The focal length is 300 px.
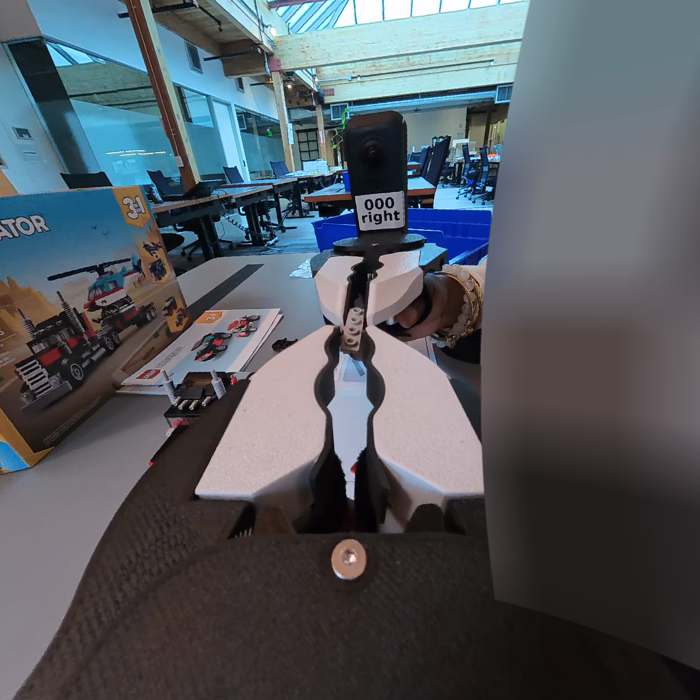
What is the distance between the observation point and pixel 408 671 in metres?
0.038

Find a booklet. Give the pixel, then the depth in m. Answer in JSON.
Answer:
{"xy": [210, 346], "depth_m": 0.403}

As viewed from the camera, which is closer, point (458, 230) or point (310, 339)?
point (310, 339)

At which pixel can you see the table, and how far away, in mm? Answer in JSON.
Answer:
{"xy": [90, 510], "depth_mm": 211}

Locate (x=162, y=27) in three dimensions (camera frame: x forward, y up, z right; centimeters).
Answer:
(498.1, 526.1, -305.7)

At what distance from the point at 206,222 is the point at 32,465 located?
3482mm

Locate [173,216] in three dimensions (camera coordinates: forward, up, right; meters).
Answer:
(2.250, 0.989, -1.306)

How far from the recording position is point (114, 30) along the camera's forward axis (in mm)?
4330

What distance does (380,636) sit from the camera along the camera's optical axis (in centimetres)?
4.1

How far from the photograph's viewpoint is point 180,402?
226 millimetres

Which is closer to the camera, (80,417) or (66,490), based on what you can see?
(66,490)

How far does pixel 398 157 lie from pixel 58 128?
6205 millimetres

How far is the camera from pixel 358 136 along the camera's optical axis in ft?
0.694

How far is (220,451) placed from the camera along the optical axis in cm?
7.2

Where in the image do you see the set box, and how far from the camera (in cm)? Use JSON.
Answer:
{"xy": [70, 315], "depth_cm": 28.0}

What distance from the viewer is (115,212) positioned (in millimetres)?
330

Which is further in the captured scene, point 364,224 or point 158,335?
point 158,335

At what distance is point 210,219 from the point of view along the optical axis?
3196 mm

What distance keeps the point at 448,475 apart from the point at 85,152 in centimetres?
618.5

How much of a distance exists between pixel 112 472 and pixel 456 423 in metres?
0.278
